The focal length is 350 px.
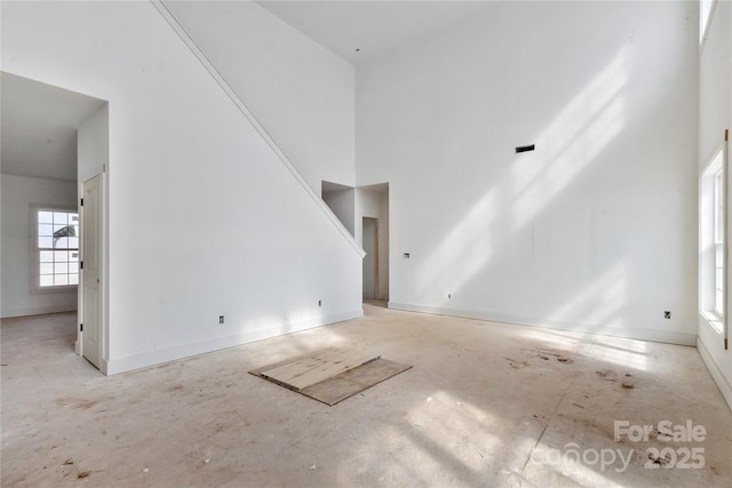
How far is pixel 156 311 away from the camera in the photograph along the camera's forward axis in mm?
3961

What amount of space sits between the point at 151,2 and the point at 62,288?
21.6 ft

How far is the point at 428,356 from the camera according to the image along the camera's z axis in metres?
4.36

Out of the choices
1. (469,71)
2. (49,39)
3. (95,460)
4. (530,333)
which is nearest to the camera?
(95,460)

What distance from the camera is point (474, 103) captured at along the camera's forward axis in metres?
6.80

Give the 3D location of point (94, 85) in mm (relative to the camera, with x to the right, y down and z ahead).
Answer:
(-2785, -1630, 3537)

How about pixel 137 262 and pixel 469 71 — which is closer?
pixel 137 262

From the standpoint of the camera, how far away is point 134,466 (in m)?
2.10

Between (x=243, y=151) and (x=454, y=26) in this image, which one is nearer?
(x=243, y=151)

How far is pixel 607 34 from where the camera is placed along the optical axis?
5441mm

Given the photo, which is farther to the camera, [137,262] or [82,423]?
[137,262]

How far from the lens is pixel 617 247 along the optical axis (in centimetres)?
533

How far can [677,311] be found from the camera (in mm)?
4910

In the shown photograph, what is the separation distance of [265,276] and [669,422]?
465cm

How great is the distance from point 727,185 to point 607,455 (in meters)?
2.65

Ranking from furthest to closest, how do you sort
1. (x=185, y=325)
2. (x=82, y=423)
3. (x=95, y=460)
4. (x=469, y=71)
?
(x=469, y=71) > (x=185, y=325) > (x=82, y=423) > (x=95, y=460)

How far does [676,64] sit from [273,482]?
699 centimetres

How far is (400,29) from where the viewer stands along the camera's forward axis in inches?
289

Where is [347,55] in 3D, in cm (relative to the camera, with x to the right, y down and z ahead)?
(-46, -459, 840)

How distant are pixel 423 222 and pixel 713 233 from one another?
442cm

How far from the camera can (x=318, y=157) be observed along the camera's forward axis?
314 inches

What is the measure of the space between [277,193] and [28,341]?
13.6ft

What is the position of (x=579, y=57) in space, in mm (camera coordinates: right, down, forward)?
(3514, -3071, 5684)
